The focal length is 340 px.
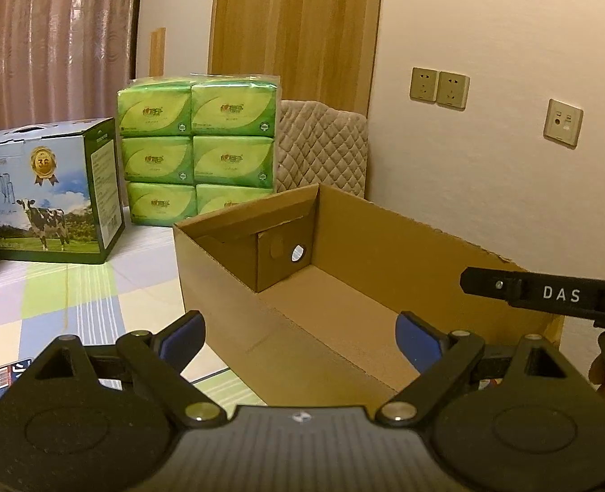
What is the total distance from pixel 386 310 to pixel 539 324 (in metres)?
0.201

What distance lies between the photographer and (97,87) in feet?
3.595

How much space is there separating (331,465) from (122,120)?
1.845ft

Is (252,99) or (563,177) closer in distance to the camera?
(252,99)

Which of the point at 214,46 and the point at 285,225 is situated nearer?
the point at 285,225

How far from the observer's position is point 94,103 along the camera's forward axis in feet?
3.624

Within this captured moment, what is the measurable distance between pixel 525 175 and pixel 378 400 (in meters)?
0.698

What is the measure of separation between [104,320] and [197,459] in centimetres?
38.0

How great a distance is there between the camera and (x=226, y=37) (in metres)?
0.580

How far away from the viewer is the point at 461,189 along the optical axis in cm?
77.7

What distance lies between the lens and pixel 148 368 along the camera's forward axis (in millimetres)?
74

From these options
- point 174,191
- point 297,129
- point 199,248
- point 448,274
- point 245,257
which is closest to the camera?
point 199,248

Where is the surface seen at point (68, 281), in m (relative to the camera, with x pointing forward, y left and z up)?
(0.396, 0.337, -0.054)

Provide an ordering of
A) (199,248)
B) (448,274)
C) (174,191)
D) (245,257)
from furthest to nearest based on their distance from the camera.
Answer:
(174,191), (245,257), (448,274), (199,248)

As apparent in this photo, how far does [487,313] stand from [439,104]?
63.1 centimetres

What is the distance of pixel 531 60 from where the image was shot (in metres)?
0.527

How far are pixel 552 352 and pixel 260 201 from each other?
0.335 metres

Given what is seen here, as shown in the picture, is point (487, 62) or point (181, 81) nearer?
point (181, 81)

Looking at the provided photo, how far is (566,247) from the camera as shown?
1.917ft

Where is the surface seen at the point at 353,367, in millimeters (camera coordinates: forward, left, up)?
(176, -28, -68)

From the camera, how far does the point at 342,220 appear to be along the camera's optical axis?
43.1 cm

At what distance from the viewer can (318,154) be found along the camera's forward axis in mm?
798

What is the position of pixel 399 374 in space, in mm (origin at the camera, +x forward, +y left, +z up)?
(330, -104, -138)
